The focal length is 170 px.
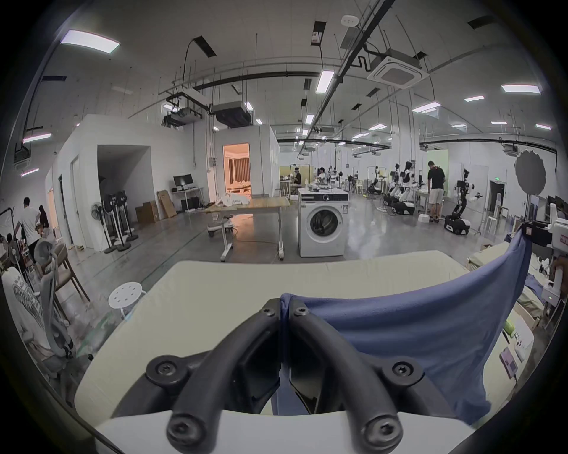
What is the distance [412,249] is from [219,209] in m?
2.868

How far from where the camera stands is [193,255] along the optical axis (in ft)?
7.343

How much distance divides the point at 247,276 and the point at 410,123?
7992 millimetres

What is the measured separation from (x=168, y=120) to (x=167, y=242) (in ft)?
14.839

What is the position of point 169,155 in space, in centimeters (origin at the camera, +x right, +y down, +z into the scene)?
(-386.3, -244.0, 444.7)

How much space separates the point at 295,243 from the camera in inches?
101.42

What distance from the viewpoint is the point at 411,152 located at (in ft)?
16.747

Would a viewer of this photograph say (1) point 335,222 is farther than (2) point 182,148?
No

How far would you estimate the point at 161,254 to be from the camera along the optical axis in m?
2.203

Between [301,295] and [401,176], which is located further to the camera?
[401,176]

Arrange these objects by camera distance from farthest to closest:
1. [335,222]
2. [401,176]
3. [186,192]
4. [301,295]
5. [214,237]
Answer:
[186,192] > [401,176] > [214,237] > [335,222] > [301,295]

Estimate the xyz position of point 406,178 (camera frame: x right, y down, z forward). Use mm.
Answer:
(3449, -1384, 3817)

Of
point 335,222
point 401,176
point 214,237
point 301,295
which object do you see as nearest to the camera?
point 301,295

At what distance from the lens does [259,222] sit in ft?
12.413

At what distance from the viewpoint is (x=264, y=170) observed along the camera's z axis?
20.986 feet

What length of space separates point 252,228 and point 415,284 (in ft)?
9.896

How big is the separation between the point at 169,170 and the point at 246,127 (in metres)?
3.360

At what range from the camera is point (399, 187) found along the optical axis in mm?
4240

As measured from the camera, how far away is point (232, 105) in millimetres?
4294

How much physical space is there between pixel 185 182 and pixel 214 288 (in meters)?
5.520

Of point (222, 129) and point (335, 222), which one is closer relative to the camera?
point (335, 222)

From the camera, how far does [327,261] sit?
201.4 cm

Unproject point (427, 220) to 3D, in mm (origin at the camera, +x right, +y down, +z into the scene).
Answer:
(3694, -183, 3315)
